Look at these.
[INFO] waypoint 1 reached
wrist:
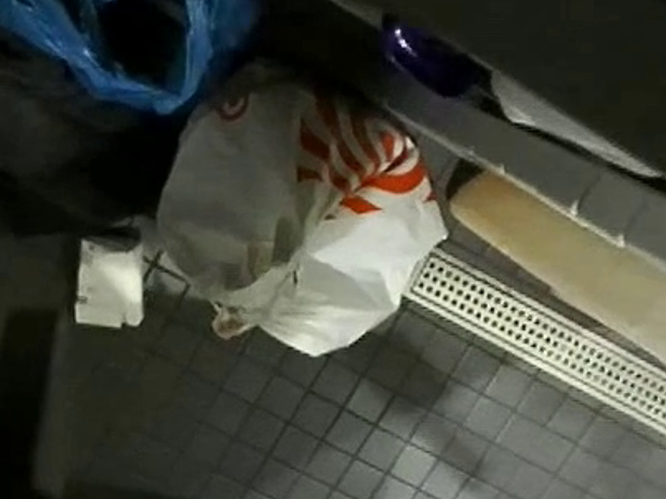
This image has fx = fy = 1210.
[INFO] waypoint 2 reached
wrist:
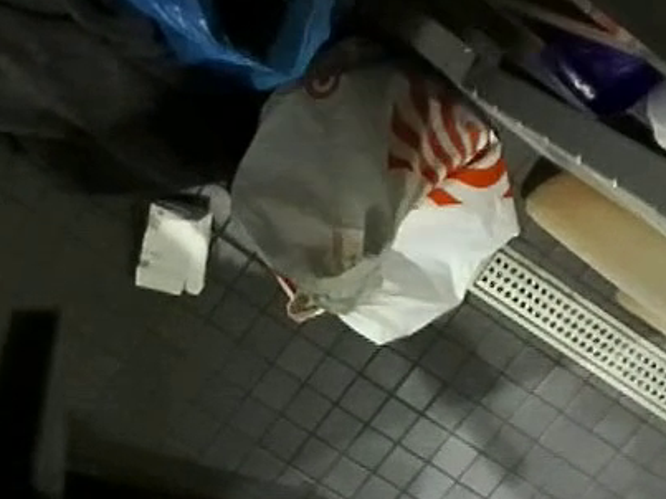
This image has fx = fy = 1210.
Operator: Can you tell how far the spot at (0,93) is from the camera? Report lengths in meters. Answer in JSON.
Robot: {"result_m": 1.33}
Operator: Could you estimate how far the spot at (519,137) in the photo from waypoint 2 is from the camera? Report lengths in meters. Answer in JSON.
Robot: {"result_m": 1.56}
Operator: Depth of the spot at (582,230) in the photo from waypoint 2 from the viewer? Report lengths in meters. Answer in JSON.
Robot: {"result_m": 1.40}
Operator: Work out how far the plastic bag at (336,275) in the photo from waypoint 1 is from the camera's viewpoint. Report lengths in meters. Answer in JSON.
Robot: {"result_m": 1.45}
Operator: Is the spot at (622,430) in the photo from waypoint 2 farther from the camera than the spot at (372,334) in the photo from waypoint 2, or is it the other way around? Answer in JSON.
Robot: {"result": "spot at (622,430) in the photo from waypoint 2"}
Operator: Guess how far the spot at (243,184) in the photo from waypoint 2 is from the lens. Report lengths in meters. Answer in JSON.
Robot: {"result_m": 1.39}
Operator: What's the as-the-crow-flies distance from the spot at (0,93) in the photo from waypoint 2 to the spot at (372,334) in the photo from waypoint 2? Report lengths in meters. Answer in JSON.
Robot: {"result_m": 0.51}
